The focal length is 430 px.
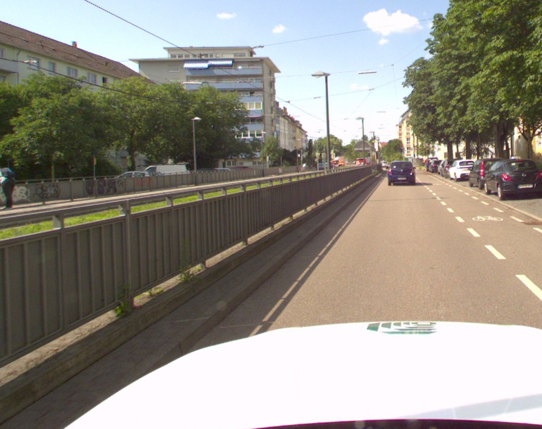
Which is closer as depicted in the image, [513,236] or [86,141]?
[513,236]

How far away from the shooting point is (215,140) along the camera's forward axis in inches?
2357

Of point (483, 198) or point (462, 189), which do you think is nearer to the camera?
point (483, 198)

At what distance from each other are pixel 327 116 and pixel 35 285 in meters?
13.3

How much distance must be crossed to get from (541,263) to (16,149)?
32.4m

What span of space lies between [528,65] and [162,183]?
21.2 metres

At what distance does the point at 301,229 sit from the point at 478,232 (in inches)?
146

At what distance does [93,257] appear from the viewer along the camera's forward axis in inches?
154

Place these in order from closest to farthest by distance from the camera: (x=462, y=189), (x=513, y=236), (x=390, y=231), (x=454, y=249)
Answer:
(x=454, y=249) < (x=513, y=236) < (x=390, y=231) < (x=462, y=189)

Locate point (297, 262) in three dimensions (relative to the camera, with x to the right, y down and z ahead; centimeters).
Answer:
(45, 71, 672)

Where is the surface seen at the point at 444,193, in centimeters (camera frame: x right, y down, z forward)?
(774, -83, 1808)

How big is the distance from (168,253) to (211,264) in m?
1.16

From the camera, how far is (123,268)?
4306 millimetres

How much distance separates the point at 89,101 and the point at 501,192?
3276 centimetres

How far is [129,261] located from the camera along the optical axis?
4.32 meters

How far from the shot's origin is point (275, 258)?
261 inches

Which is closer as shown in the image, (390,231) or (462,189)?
(390,231)

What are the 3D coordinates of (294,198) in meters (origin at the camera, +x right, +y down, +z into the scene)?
(0.60, -0.34, 9.99)

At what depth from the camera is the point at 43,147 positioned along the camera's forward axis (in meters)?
31.1

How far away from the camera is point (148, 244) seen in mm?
4592

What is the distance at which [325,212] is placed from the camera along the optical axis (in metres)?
11.9

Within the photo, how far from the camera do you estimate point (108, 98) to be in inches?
1782

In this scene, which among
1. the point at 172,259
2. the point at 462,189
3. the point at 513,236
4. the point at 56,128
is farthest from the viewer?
the point at 56,128
